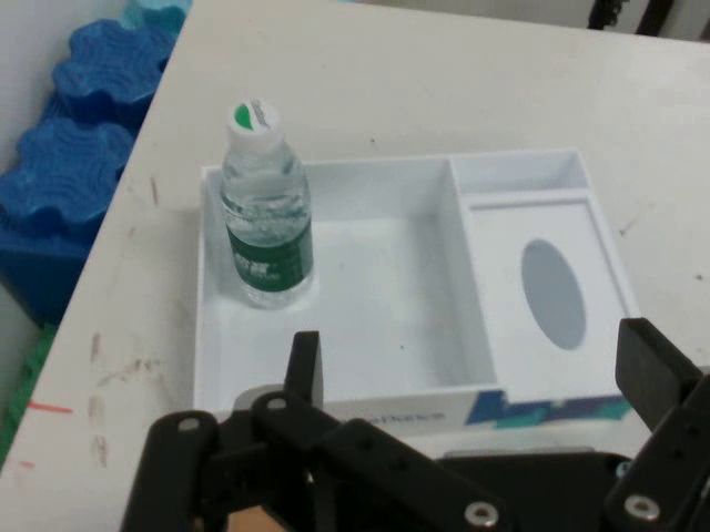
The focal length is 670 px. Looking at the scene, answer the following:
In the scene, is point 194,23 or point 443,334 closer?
point 443,334

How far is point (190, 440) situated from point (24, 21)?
2.274 feet

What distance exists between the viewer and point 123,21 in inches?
32.12

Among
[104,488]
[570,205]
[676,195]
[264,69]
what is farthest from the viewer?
[264,69]

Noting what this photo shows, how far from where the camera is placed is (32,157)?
2.132 feet

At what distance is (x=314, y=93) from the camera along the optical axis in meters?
0.671

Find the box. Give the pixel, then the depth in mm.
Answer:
(366, 166), 523 mm

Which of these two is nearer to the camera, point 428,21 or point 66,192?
point 66,192

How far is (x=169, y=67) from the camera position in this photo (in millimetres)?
685

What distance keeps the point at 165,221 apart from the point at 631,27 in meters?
1.079

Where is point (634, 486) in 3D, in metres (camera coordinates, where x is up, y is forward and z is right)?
(-0.033, 0.100, 0.041)

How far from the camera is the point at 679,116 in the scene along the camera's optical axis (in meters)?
0.675

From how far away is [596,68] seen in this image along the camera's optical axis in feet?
2.327

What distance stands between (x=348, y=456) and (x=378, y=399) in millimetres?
314

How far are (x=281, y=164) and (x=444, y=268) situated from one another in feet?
0.656

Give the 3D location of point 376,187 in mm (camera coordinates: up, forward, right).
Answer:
(63, 547, 17)

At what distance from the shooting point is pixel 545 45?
0.724m

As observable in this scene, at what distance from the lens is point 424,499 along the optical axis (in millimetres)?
99
